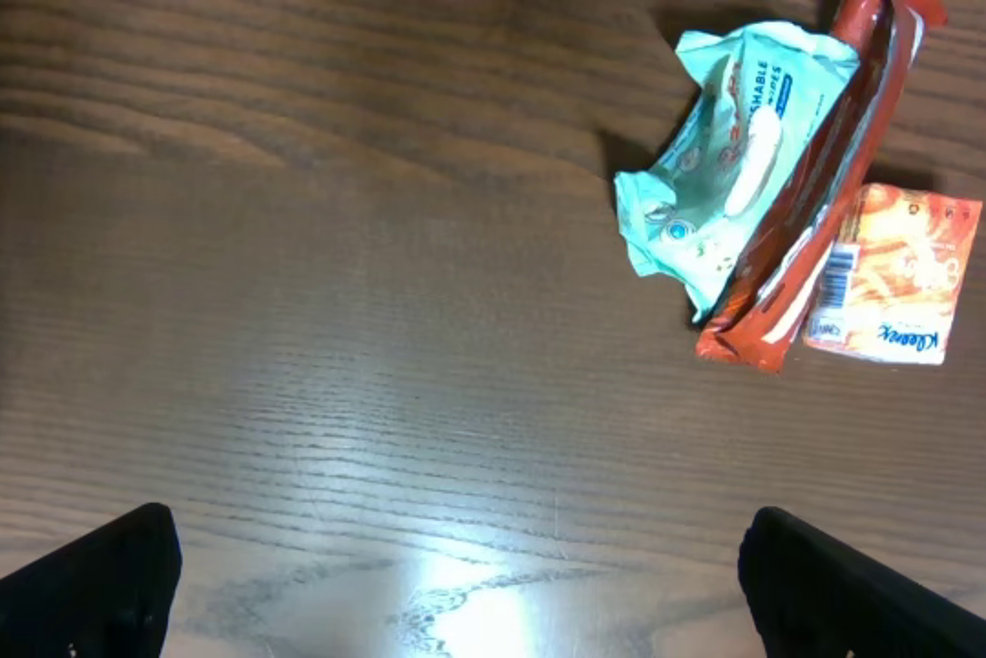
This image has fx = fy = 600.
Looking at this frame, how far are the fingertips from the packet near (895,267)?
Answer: 25.1 cm
